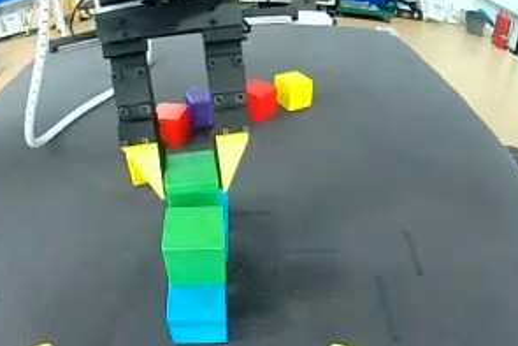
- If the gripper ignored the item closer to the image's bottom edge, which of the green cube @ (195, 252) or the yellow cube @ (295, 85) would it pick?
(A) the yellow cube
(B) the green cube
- (A) the yellow cube
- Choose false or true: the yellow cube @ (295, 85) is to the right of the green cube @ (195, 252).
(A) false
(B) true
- (B) true
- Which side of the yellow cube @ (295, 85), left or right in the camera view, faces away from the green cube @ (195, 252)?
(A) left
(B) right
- (B) right
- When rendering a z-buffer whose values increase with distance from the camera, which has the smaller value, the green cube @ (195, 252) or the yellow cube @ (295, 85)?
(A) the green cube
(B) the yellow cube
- (A) the green cube
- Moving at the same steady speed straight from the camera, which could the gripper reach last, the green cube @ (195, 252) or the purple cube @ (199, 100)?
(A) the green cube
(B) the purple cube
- (B) the purple cube
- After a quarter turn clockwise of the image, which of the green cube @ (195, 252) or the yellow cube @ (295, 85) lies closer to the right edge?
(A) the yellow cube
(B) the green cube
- (A) the yellow cube
